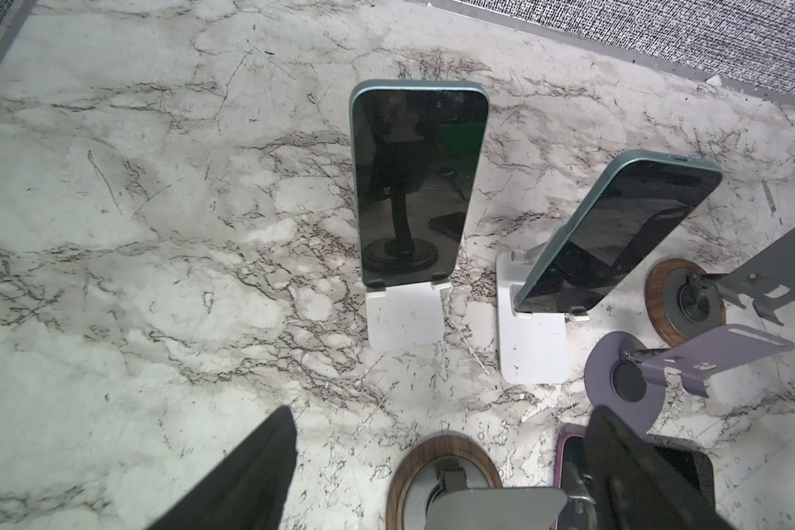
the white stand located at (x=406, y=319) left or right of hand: Left
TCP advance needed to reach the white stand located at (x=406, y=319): 17 centimetres
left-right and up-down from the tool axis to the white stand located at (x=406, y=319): Left: 3 centimetres, down: 11 centimetres
